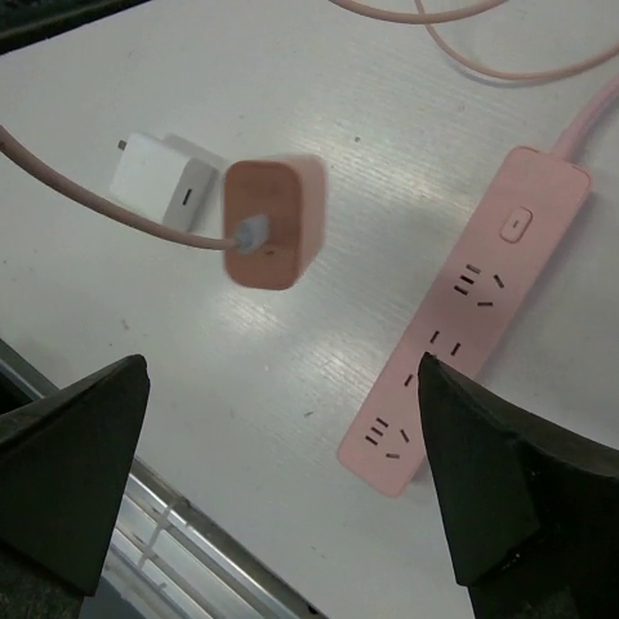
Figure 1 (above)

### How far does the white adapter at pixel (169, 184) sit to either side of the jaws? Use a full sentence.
To line the gripper up with the white adapter at pixel (169, 184), it needs to move 83 mm left.

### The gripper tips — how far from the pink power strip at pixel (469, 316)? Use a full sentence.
From the fingertips, the distance to the pink power strip at pixel (469, 316) comes to 151 mm.

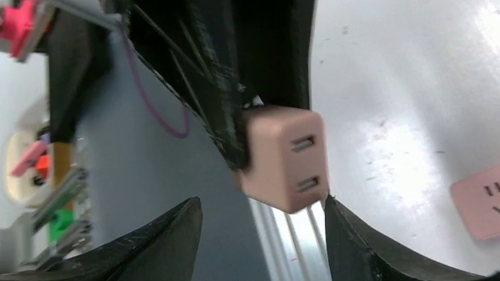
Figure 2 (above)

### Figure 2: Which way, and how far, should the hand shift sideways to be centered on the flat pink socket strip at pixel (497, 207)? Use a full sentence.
Seen from the wrist camera, the flat pink socket strip at pixel (497, 207) is offset from the fingertips by 157 mm right.

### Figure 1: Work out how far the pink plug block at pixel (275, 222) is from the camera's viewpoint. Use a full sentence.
The distance between the lens and the pink plug block at pixel (275, 222) is 162 mm.

